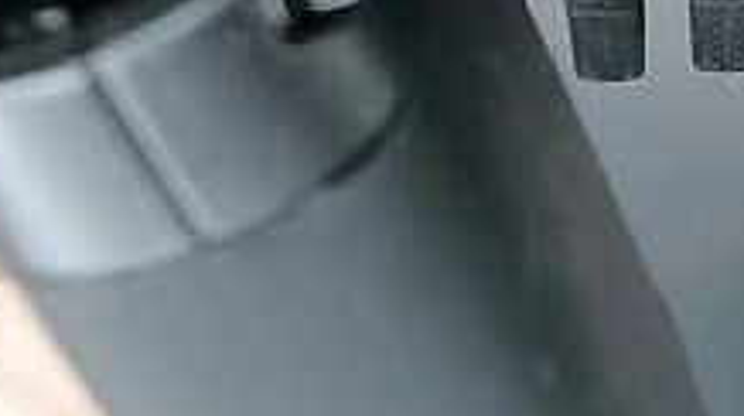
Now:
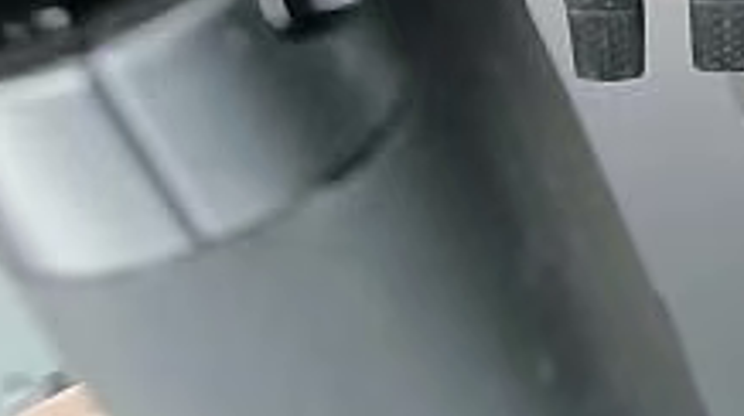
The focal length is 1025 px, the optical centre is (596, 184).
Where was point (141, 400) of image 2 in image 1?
on the gripper
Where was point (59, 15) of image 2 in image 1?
on the gripper
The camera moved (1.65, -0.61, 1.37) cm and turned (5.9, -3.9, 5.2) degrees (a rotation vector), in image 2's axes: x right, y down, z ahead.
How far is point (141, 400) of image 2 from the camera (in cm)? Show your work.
In image 1: it moves with the camera, so can't triangulate
Estimated depth ≈ 6.3 cm
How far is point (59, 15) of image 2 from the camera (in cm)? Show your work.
In image 1: it moves with the camera, so can't triangulate
Estimated depth ≈ 5.7 cm
